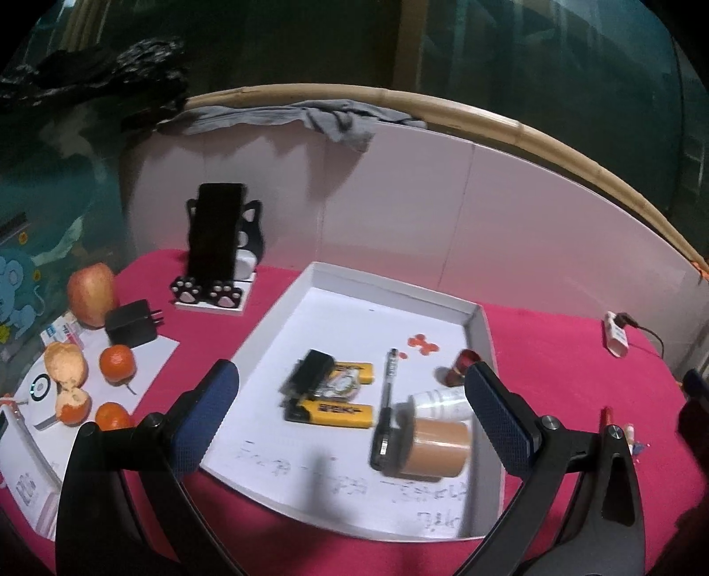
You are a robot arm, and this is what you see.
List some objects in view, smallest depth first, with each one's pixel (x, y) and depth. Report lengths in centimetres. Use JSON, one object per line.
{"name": "brown tape roll", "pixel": [431, 448], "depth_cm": 17.1}
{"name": "white cardboard box", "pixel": [321, 476], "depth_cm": 18.4}
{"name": "black pen", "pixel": [381, 439], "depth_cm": 21.5}
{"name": "yellow utility knife", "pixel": [337, 414], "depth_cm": 22.5}
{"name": "black power adapter", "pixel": [132, 324], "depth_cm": 23.6}
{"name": "yellow utility knife", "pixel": [365, 370], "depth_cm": 27.1}
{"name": "gray cloth", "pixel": [351, 123], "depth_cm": 29.4}
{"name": "black smartphone", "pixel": [215, 220], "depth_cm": 32.3}
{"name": "cat phone stand", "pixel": [226, 243], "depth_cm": 32.6}

